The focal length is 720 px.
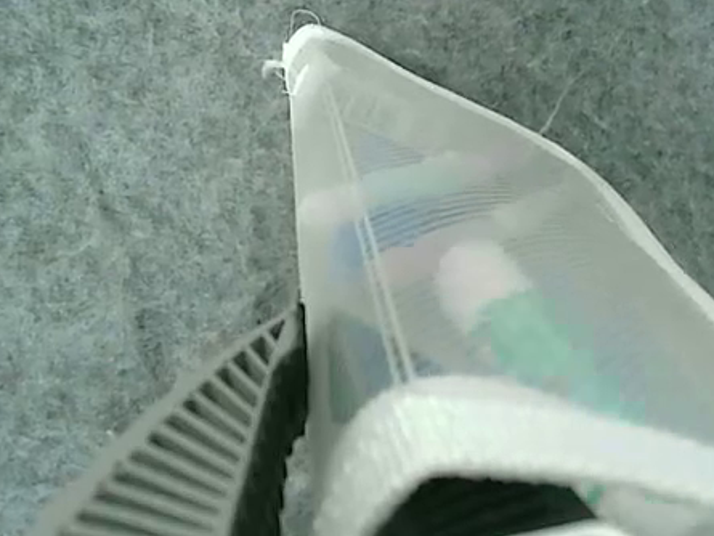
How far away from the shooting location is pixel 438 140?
0.855 ft

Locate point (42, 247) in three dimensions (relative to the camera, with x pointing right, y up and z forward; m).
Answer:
(-0.108, 0.007, 0.255)

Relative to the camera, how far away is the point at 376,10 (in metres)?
0.268

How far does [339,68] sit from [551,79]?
8.9 centimetres

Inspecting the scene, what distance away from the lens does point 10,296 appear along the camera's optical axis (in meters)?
0.255

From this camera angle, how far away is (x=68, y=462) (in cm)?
26.7

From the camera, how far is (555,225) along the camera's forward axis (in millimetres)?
267

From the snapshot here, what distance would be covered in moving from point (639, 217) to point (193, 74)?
190 millimetres

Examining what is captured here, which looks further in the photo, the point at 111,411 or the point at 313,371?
the point at 111,411

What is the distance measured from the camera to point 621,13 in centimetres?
29.0

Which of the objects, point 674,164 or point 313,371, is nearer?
point 313,371

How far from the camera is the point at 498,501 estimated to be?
87 millimetres

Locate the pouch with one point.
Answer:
[549,262]

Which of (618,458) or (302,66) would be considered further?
(302,66)

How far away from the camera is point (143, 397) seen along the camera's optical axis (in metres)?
0.270

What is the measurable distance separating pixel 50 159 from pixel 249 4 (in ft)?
0.287

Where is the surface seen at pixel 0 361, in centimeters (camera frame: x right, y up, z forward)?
(-12.3, -3.2, 25.8)

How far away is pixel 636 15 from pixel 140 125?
0.201 metres
